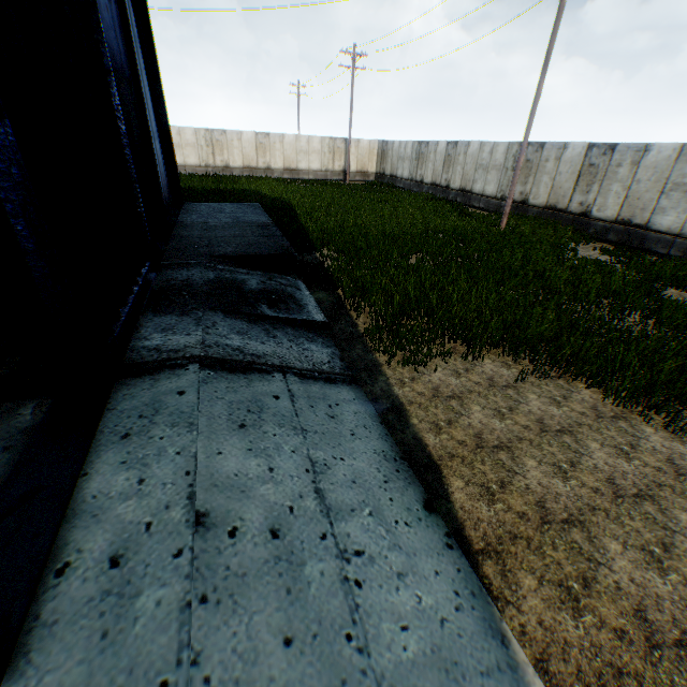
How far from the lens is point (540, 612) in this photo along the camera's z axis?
106 inches

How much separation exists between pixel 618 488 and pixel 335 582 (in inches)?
131

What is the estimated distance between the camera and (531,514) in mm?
3418

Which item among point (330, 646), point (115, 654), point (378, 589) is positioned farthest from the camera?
point (378, 589)

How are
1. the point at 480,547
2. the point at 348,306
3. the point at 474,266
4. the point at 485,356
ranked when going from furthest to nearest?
the point at 474,266 → the point at 348,306 → the point at 485,356 → the point at 480,547

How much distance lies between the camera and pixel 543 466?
3.96 metres

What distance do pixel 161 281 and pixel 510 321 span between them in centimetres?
670

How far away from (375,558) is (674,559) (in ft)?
9.12

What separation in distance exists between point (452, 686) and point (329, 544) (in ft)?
3.64

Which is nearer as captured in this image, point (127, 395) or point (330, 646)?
point (330, 646)

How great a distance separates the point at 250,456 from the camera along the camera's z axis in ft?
10.4

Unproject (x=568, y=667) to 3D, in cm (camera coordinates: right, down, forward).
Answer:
(157, 227, 240)

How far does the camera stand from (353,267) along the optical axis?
365 inches

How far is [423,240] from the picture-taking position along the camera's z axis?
497 inches

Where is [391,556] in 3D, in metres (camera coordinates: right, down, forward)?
(0.39, 1.72, 2.77)

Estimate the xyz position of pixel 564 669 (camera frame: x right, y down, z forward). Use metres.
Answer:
(1.54, 2.27, 2.39)

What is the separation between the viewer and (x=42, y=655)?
1.80 metres

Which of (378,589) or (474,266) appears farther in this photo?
(474,266)

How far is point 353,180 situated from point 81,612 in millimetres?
38963

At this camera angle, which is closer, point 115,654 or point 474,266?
point 115,654

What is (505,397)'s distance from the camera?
5.05m

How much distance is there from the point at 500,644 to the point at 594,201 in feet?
59.9

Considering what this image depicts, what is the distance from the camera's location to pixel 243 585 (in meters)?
2.21
